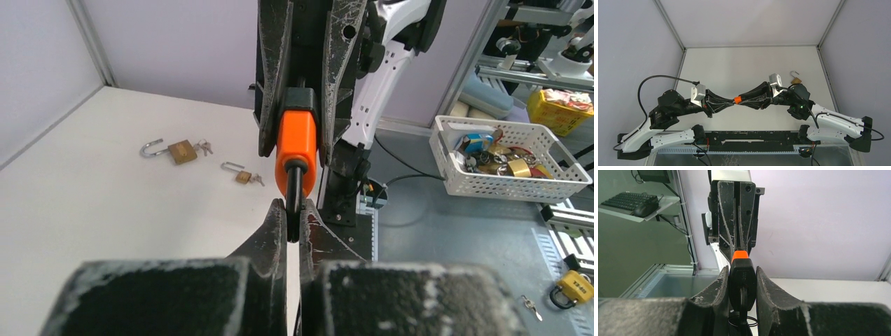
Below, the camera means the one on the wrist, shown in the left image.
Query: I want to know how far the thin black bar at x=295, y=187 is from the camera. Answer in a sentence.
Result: The thin black bar at x=295, y=187 has a depth from the camera of 130 mm.
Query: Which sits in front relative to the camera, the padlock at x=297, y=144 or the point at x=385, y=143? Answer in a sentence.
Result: When the padlock at x=297, y=144 and the point at x=385, y=143 are compared by distance to the camera, the closer is the padlock at x=297, y=144.
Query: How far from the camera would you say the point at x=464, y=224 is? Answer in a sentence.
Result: The scene depth at the point at x=464, y=224 is 640 mm.
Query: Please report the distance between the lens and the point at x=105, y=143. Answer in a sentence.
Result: The camera's distance to the point at x=105, y=143 comes out to 745 mm.
